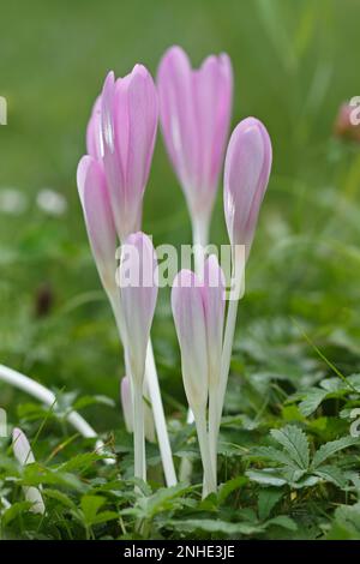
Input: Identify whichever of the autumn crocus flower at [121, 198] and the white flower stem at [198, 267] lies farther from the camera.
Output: the white flower stem
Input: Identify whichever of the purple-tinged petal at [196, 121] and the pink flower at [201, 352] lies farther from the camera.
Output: the purple-tinged petal
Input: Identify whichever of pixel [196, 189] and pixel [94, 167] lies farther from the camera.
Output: pixel [196, 189]
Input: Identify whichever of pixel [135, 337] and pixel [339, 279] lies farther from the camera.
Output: pixel [339, 279]
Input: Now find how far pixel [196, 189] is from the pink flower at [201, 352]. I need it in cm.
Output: 12.9 cm
